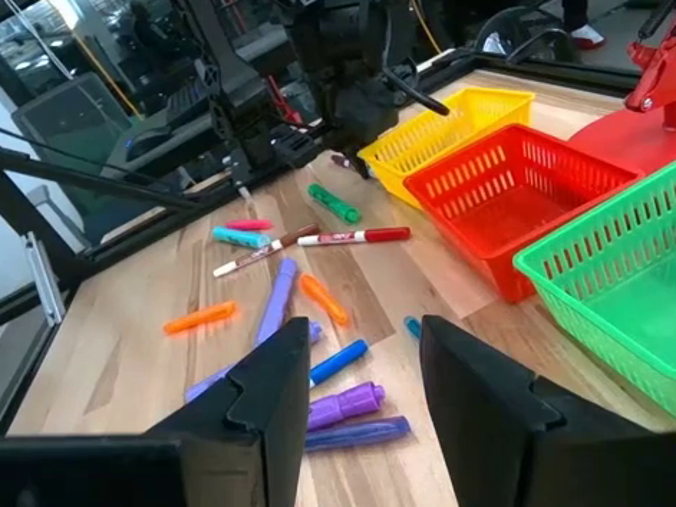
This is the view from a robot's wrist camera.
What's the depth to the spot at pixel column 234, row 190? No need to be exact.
74 cm.

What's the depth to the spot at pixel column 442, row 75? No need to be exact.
75 cm.

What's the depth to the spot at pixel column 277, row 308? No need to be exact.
42 cm.

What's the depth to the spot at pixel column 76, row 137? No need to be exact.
266 cm.

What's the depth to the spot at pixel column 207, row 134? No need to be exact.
106 cm.

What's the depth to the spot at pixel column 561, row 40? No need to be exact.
62 cm.

